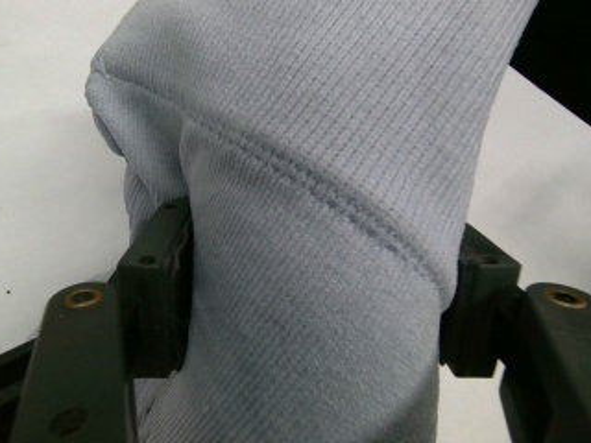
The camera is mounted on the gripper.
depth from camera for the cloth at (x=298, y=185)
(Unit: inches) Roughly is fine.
About 3 in
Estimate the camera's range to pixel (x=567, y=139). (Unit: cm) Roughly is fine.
About 37 cm
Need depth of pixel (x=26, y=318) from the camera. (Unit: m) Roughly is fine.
About 0.12 m
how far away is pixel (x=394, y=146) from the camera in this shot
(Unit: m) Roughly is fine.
About 0.07 m
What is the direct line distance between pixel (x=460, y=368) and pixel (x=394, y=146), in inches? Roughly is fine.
About 2 in
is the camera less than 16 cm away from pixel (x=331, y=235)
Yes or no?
Yes
